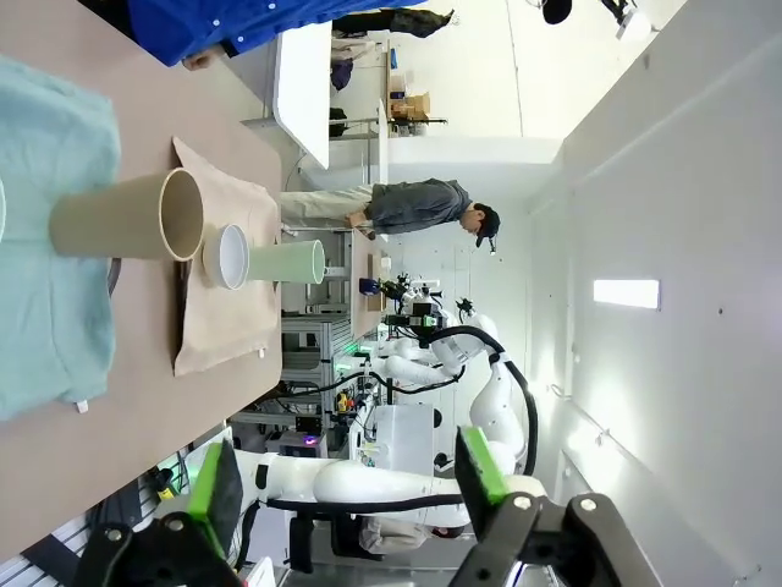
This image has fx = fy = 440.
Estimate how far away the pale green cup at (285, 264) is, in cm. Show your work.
Real size ≈ 7.5 cm
Edge pixels: (285, 243), (285, 281)
Apparent size = 281 − 243 = 38 px
Depth = focal length × real size / apparent size = 440 × 7.5 / 38 = 86.8 cm
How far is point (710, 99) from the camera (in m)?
1.61
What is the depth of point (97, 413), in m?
0.45
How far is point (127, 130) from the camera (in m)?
0.49
